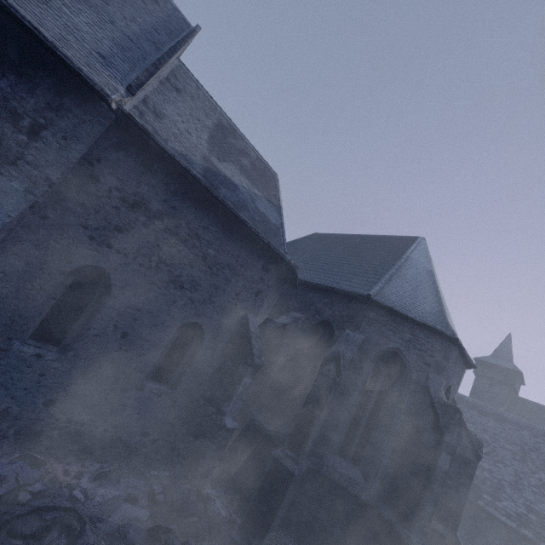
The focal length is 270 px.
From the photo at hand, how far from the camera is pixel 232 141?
10.5m

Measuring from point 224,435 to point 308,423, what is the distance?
7.99 ft

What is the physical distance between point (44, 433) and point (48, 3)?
343 inches

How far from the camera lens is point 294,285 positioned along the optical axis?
37.1 ft

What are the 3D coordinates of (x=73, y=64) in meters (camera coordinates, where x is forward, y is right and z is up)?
(4.93, -3.60, 3.77)

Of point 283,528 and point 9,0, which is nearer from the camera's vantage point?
point 9,0

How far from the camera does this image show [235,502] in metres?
7.62

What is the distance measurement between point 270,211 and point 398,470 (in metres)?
8.92

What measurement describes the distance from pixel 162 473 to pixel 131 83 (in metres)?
9.56

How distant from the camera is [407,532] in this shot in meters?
6.37

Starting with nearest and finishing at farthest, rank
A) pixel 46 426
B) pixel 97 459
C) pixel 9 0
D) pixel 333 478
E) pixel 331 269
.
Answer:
pixel 9 0
pixel 46 426
pixel 97 459
pixel 333 478
pixel 331 269

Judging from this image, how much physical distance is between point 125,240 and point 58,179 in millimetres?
1716

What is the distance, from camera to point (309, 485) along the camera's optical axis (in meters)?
7.40

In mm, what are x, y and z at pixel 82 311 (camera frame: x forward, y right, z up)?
(6297, -4398, -895)

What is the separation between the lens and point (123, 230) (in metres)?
6.43

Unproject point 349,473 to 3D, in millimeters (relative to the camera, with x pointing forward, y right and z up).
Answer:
(7750, 2192, -5704)

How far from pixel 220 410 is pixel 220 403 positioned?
7.7 inches

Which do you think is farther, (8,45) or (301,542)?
(301,542)

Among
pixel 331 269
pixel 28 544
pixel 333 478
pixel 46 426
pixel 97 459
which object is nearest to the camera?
pixel 28 544

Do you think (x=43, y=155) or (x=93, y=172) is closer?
(x=43, y=155)

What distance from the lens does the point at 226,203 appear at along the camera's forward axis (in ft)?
24.0

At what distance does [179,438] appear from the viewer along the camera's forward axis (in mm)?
7828

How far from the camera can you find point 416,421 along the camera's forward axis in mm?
7738
